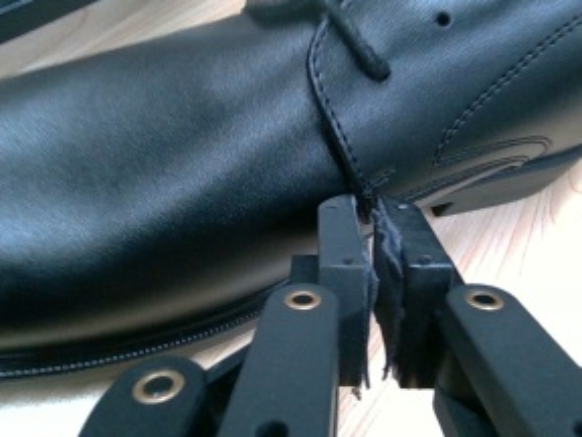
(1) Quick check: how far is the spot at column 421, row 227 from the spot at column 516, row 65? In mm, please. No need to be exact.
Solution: 68
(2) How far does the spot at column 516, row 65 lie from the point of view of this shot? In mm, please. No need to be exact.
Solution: 121
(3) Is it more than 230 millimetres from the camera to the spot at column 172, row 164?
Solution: no
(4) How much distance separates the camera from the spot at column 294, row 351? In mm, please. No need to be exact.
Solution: 60
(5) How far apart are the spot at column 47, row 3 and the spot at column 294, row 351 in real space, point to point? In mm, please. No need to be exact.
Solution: 193
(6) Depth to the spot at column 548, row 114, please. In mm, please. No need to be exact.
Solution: 132
